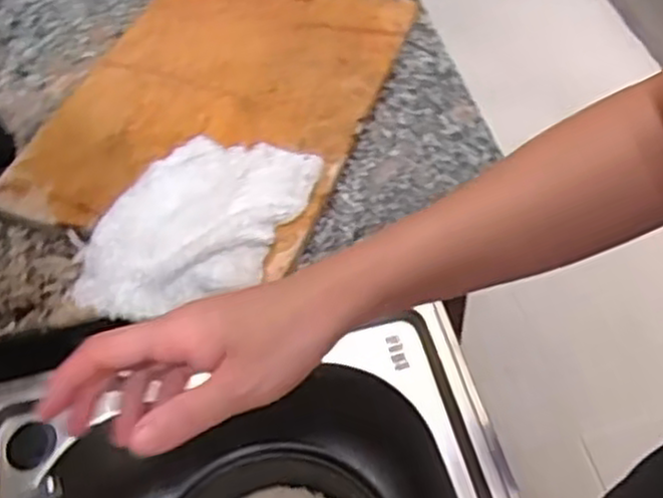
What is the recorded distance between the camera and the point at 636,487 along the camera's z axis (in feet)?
2.204

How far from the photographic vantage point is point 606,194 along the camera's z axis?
371 millimetres

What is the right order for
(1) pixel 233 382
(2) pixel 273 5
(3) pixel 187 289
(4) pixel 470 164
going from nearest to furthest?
1. (1) pixel 233 382
2. (3) pixel 187 289
3. (4) pixel 470 164
4. (2) pixel 273 5

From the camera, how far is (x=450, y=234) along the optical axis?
36.3 cm

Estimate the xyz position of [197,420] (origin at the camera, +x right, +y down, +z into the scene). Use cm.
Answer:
(-5.9, 7.3, 33.4)

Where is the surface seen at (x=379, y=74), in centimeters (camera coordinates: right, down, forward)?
(4.8, -17.6, 72.2)

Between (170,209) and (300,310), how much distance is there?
0.317 meters

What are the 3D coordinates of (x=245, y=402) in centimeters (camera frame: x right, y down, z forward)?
(-3.8, 6.6, 33.5)

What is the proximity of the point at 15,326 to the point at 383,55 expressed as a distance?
16.67 inches

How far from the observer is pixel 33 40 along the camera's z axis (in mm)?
808

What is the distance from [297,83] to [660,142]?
41.2 centimetres

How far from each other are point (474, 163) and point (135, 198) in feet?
1.007

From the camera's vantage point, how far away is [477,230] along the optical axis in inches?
14.44

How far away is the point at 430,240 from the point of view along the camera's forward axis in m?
0.361

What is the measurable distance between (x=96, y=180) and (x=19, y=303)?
0.410 ft

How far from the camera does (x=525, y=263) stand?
0.384m

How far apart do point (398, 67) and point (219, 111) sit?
0.634 ft

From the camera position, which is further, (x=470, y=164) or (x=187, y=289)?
(x=470, y=164)

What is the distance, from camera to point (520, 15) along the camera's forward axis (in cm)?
185.1

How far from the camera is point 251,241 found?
23.65 inches

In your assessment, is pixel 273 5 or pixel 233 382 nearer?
pixel 233 382

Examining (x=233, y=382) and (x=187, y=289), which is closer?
(x=233, y=382)

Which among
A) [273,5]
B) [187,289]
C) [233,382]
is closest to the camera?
[233,382]
